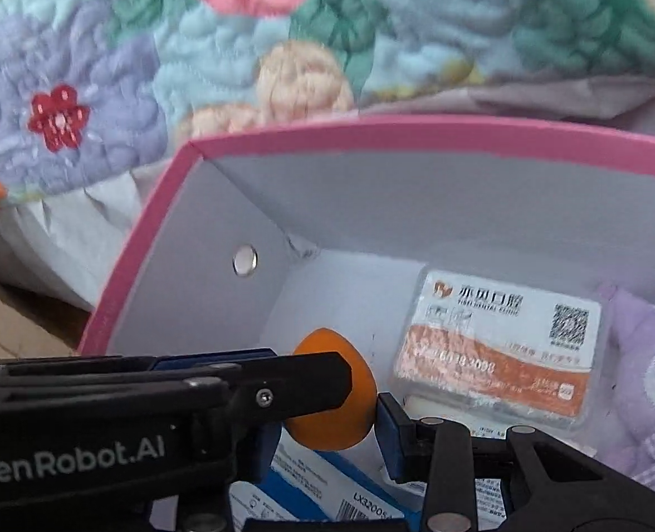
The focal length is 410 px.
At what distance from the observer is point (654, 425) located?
0.11 meters

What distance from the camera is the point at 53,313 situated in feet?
1.28

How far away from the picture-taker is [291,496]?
0.18 metres

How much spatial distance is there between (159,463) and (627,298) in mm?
167

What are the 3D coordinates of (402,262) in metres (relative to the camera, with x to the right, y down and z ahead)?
(0.038, -0.002, 0.213)

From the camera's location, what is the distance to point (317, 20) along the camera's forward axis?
0.514 feet

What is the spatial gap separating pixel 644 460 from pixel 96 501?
16.4 centimetres

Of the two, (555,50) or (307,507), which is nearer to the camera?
(555,50)

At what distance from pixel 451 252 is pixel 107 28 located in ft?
0.68

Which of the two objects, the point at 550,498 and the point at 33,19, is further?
the point at 33,19

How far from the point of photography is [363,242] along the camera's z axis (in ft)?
0.70

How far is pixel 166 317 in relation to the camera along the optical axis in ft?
0.61

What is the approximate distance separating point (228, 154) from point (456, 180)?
0.328 feet

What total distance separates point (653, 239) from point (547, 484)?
96 millimetres

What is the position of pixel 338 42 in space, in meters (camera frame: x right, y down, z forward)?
(0.005, -0.094, 0.160)

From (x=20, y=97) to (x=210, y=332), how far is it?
188 millimetres

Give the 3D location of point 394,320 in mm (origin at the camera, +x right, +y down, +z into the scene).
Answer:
(33, 26, 206)

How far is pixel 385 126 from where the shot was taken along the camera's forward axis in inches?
5.10

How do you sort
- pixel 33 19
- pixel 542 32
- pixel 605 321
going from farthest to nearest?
pixel 33 19, pixel 605 321, pixel 542 32

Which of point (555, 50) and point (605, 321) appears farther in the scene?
point (605, 321)

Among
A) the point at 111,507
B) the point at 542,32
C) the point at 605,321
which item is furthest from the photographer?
the point at 605,321

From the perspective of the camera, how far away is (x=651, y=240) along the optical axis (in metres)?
0.11

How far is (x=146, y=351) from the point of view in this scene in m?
0.18
